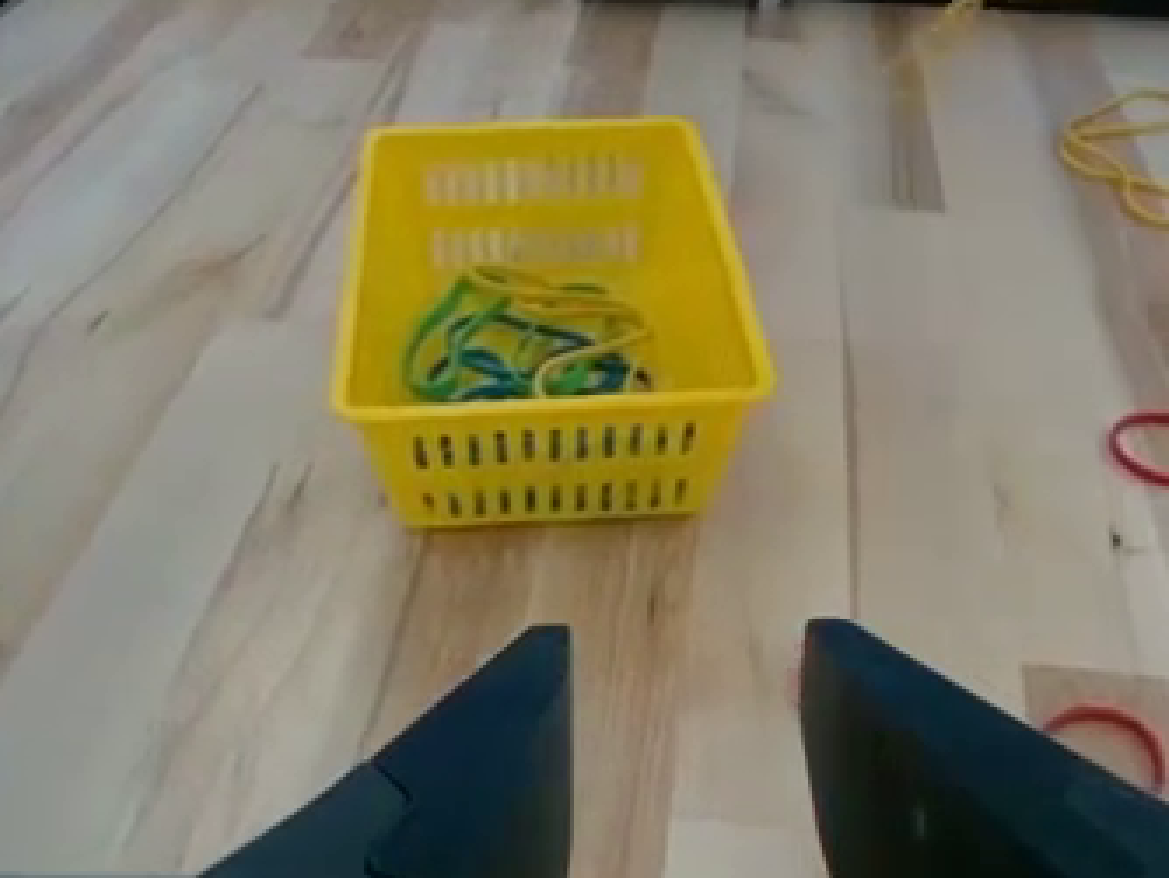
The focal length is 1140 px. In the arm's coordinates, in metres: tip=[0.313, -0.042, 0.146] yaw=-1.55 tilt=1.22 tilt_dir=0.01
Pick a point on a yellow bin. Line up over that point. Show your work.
Yellow bin: pixel (575, 201)
Spot straight below the gripper: below the picture
Gap right in the picture ≈ -0.017 m
Gap up in the picture ≈ 0.302 m
Picture right, in the arm's axes = (cos(yaw), sin(yaw)) = (cos(-1.55), sin(-1.55)) = (0.021, -1.000)
Picture up, in the arm's axes = (-sin(yaw), cos(yaw)) = (1.000, 0.021)
Move = gap right × picture right + gap up × picture up = -0.017 × (0.021, -1.000) + 0.302 × (1.000, 0.021) = (0.302, 0.023) m
Goal = tip + move = (0.313, -0.042) + (0.302, 0.023) = (0.615, -0.019) m
Distance to move = √(0.302² + 0.023²) = 0.303 m
Lined up before the move (within 0.02 m)? 0.303 ≥ 0.02, so no
